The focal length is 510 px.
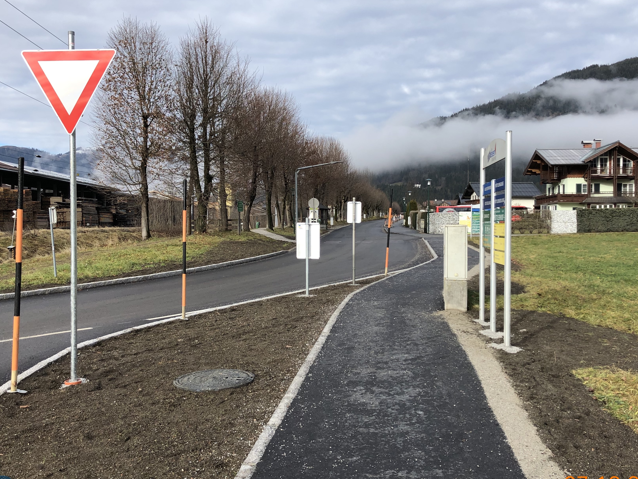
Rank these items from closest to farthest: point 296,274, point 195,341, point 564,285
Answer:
point 195,341 < point 564,285 < point 296,274

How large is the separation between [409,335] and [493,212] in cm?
217

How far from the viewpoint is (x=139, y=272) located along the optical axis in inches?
683

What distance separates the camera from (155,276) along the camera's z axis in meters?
17.0

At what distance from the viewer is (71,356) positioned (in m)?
5.92

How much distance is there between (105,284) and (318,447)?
13.1 m

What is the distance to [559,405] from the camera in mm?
4633

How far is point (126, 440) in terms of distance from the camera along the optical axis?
393cm

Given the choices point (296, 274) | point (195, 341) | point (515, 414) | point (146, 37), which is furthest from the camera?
point (146, 37)

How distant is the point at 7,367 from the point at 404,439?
5235 mm

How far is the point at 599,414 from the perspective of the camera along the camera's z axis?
14.4 feet

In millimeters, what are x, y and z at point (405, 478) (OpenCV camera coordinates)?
(566, 1577, 3368)

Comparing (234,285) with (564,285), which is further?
(234,285)

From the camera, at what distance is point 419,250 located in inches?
1112

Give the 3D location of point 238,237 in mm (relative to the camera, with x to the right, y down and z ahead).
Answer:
(-5022, -115, 31233)

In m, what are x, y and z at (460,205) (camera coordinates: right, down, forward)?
(17.19, -4.14, 61.78)

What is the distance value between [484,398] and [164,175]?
26.6m

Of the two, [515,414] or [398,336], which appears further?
[398,336]

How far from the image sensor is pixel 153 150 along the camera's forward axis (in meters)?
27.2

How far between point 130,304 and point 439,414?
8.88 meters

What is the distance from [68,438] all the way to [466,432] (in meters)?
3.17

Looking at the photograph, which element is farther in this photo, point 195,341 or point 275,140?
point 275,140

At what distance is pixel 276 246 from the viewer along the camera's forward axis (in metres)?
31.4
